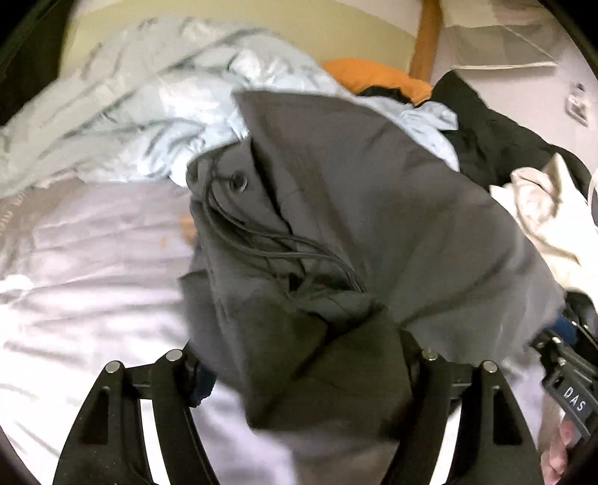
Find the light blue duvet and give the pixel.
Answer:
column 142, row 108
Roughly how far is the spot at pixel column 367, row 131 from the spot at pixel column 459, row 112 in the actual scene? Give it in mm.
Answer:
430
